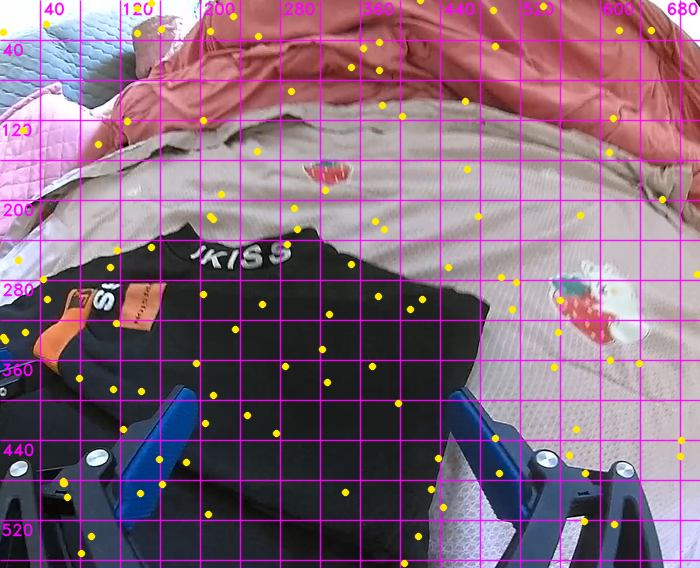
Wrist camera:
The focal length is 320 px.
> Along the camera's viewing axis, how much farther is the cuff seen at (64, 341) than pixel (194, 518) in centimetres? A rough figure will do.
about 7 cm
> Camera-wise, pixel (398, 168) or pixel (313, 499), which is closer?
pixel (313, 499)
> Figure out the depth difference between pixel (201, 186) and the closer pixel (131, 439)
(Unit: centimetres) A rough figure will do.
about 29 cm
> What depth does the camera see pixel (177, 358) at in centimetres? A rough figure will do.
about 19 cm
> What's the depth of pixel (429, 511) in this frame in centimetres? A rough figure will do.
about 12 cm
